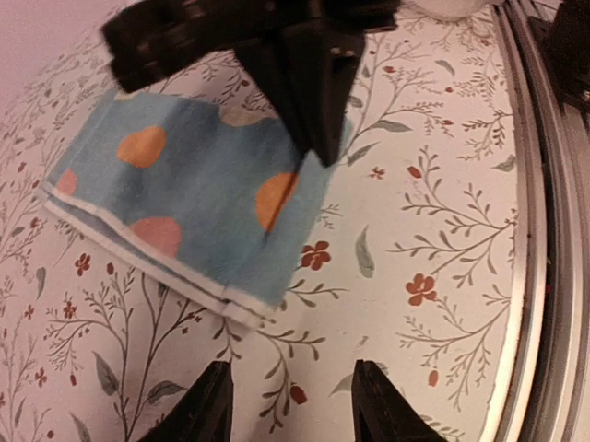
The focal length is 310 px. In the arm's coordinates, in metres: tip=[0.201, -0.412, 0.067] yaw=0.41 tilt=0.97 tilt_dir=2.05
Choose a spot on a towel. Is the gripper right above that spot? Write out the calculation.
Towel: at (199, 191)
Where the gripper would land: (304, 377)
Error right in the image ≈ -0.069 m
Error up in the image ≈ 0.117 m
Image right, in the arm's axes = (cos(yaw), sin(yaw)) = (cos(0.41), sin(0.41)) = (0.917, 0.399)
Image up, in the arm's axes = (-sin(yaw), cos(yaw)) = (-0.399, 0.917)
Move = error right × image right + error up × image up = -0.069 × (0.917, 0.399) + 0.117 × (-0.399, 0.917) = (-0.110, 0.080) m
Goal = tip + move = (0.201, -0.412) + (-0.110, 0.080) = (0.091, -0.332) m
Distance to move = √((-0.110)² + 0.080²) = 0.136 m
Lined up (within 0.02 m)? 0.136 ≥ 0.02, so no
